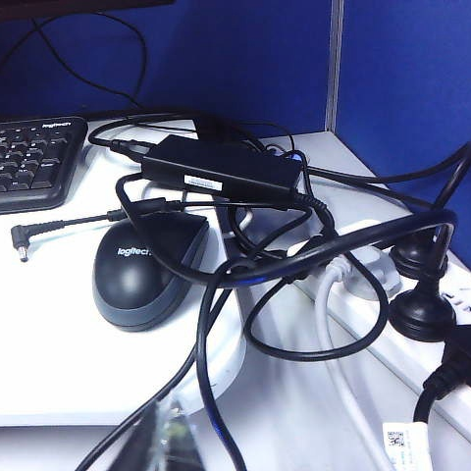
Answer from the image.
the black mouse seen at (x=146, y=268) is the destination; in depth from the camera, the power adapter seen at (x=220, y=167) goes closer
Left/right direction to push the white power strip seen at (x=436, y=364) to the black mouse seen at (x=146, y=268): left.
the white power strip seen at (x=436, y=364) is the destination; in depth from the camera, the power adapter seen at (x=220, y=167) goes closer
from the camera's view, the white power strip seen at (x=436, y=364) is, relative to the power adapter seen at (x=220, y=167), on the right.
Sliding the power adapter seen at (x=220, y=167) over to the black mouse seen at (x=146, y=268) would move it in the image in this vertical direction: down.
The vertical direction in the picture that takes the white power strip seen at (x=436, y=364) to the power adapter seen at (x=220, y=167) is up.
